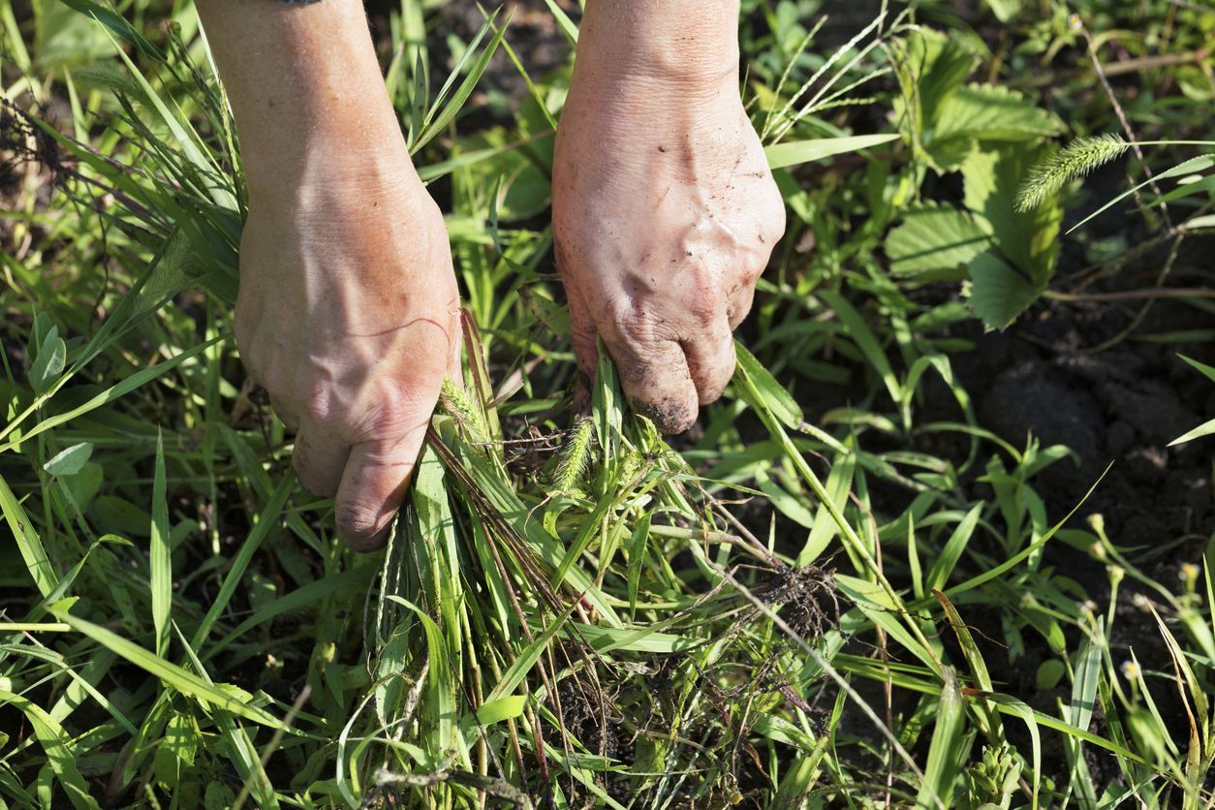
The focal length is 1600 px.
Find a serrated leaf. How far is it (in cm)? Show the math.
Location: (1003, 211)
Edge pixels: (986, 151), (1045, 283)
Span in the image = √((1045 - 986)² + (283 - 151)²) = 145 px
Actual span ≈ 6.5 cm
Distance = focal length × actual span / span in the image = 1600 × 6.5 / 145 = 71.7 cm
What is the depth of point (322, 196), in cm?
50.9
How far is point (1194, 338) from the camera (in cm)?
71.4
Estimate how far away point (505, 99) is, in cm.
86.8
